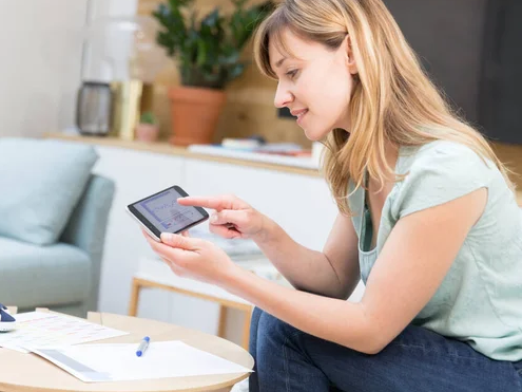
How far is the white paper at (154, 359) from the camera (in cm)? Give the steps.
Edge pixels: (32, 350), (251, 370)
True size across the view ≈ 36.4 cm
Size in the image = √((251 - 32)² + (370 - 350)²) = 220 px
Focal length ≈ 900 px
Distance from the camera = focal length · true size / size in the image = 900 · 36.4 / 220 = 148.9 cm
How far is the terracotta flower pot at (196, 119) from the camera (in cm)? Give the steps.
Edge pixels: (186, 86), (186, 146)
True size across the view ≈ 23.5 cm
Size in the image = 146 - 86 = 60 px
Distance from the camera = focal length · true size / size in the image = 900 · 23.5 / 60 = 352.5 cm
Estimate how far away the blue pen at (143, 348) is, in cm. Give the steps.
Edge pixels: (149, 336), (137, 356)
True size across the view ≈ 4.0 cm
Size in the image = √((149 - 137)² + (356 - 336)²) = 23 px
Distance from the camera = focal length · true size / size in the image = 900 · 4.0 / 23 = 156.5 cm
